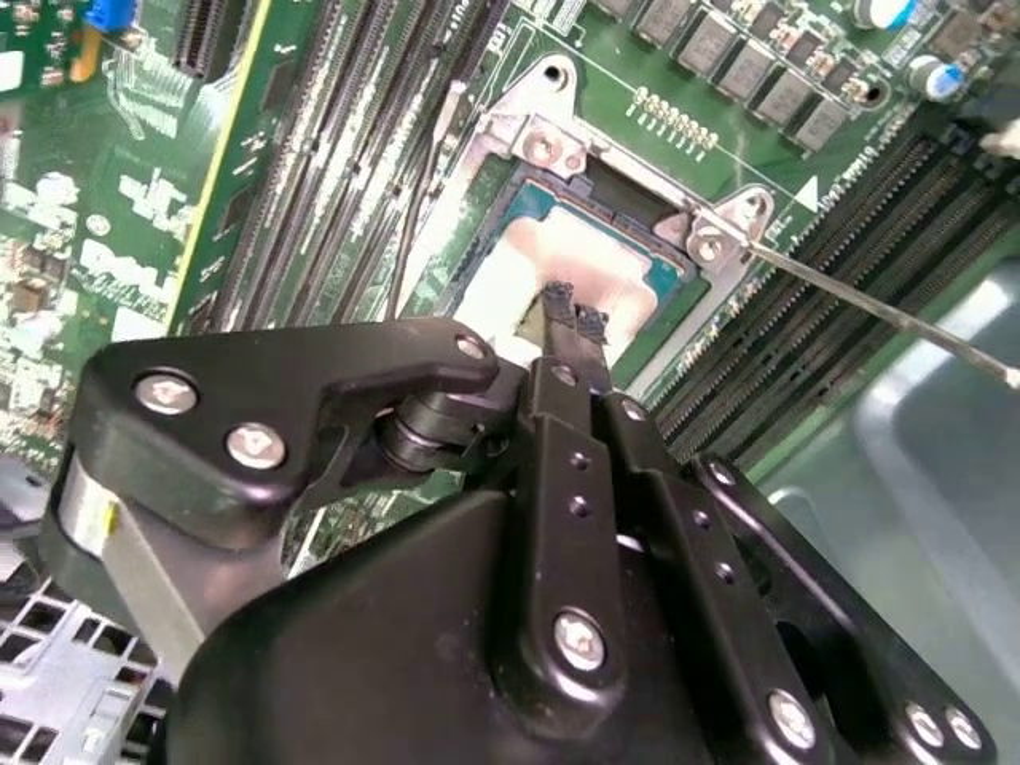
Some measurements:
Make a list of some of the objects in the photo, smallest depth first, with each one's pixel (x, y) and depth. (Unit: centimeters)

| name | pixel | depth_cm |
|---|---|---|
| green motherboard | [192, 168] | 15.1 |
| green circuit board | [129, 190] | 15.4 |
| white perforated plastic grid | [77, 687] | 22.6 |

